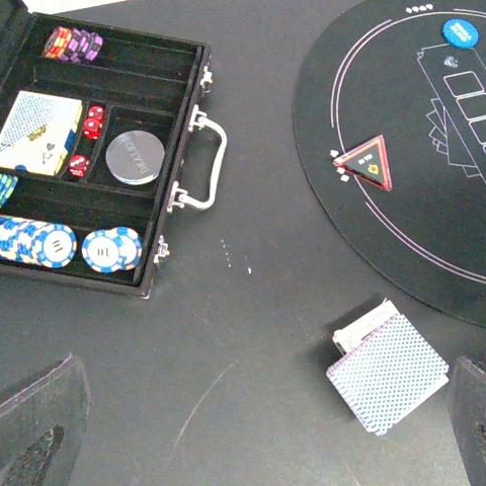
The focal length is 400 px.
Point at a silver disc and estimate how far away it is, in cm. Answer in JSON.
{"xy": [136, 154], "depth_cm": 41.4}
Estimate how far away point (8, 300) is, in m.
0.37
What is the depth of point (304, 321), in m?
0.39
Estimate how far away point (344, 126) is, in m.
0.47
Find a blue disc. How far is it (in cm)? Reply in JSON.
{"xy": [460, 32], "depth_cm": 52.9}
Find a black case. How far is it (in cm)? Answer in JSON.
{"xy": [149, 80], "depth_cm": 43.8}
